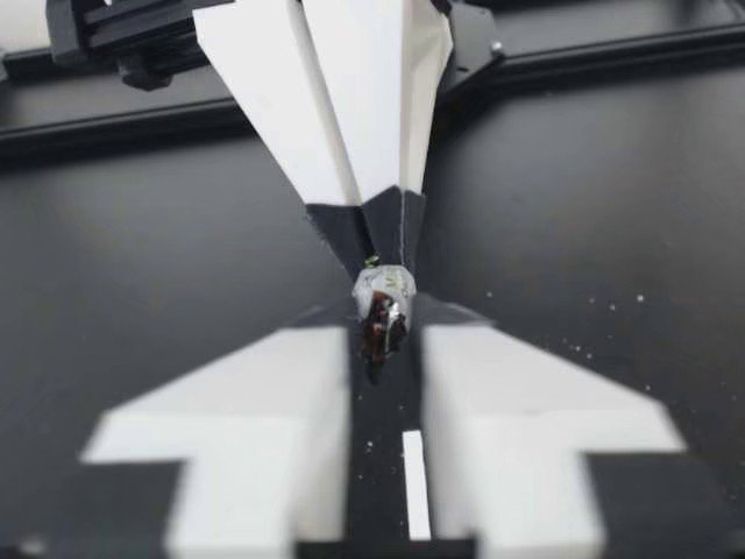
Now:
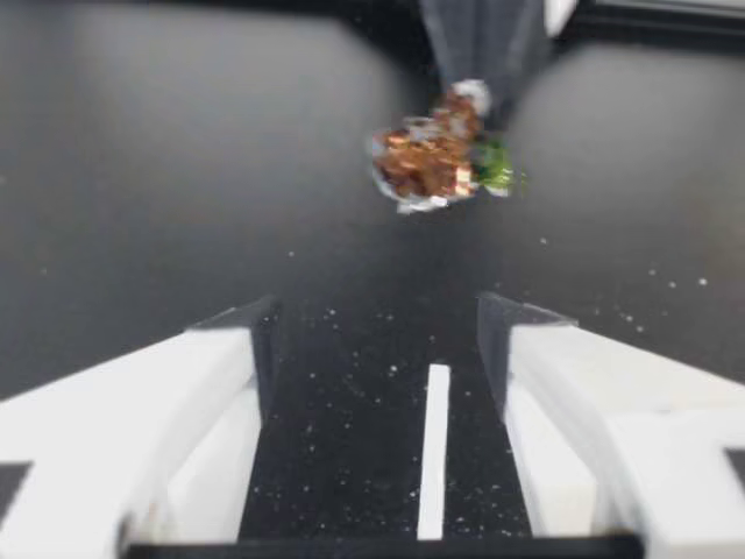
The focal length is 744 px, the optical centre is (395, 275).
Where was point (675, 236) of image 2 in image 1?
[609, 262]
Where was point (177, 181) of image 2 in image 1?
[152, 316]
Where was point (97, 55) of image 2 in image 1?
[65, 219]
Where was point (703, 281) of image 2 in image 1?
[641, 297]
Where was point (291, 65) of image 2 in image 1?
[239, 187]
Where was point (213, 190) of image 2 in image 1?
[185, 317]
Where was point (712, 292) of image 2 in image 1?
[651, 306]
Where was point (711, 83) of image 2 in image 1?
[621, 112]
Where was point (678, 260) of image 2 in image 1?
[614, 283]
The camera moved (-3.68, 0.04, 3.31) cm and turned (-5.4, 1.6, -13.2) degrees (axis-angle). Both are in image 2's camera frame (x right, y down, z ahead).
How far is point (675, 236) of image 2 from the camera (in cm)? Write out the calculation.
Match in image 1: (609, 262)
Lens distortion: small
Corrected for the turn = (609, 262) rotated by (5.4, -1.6, 13.2) degrees = (593, 239)
Disparity in x = 593 - 675 = -82 px
Pixels from centre = 593 - 395 = 198 px
Depth = (focal length * move right - pixels from centre * move ahead) / disparity = (744 * (-3.68) - 198 * 3.31) / (-82) = (-2737.92 - 655.38) / (-82) = -3393.3 / (-82) = 41.4 cm
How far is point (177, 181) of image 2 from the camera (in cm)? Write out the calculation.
Match in image 1: (152, 316)
Lens distortion: small
Corrected for the turn = (152, 316) rotated by (5.4, -1.6, 13.2) degrees = (133, 187)
Disparity in x = 133 - 177 = -44 px
Pixels from centre = 133 - 395 = -262 px
Depth = (focal length * move right - pixels from centre * move ahead) / disparity = (744 * (-3.68) - (-262) * 3.31) / (-44) = (-2737.92 - (-867.22)) / (-44) = -1870.7 / (-44) = 42.5 cm
